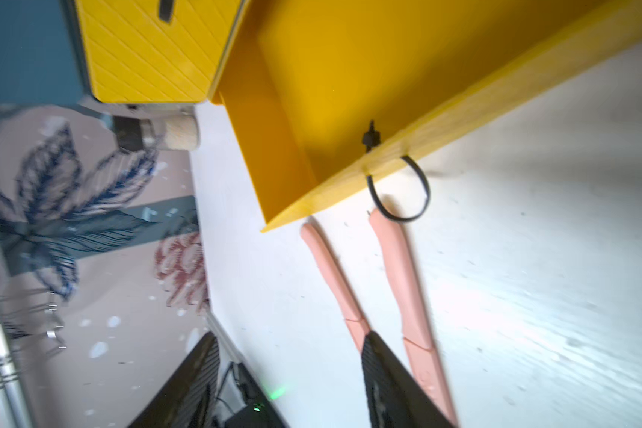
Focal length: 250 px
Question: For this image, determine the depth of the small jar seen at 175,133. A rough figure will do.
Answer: The depth of the small jar seen at 175,133 is 45 centimetres.

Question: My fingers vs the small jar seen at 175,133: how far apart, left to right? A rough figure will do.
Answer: Lining my fingers up with the small jar seen at 175,133 takes a sideways move of 20 centimetres left.

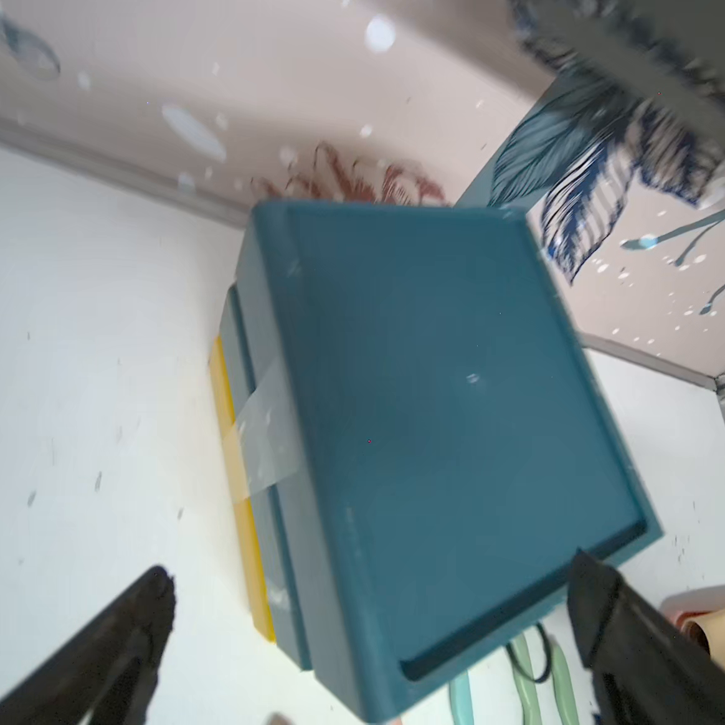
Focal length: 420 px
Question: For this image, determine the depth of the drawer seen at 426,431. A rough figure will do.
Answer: The depth of the drawer seen at 426,431 is 19 centimetres.

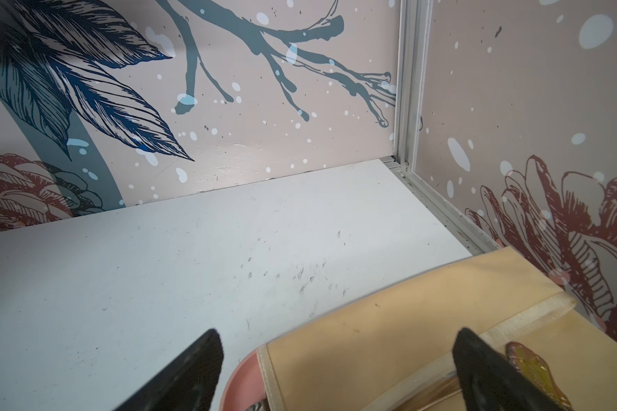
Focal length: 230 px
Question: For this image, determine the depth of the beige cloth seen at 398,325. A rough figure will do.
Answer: The depth of the beige cloth seen at 398,325 is 20 centimetres.

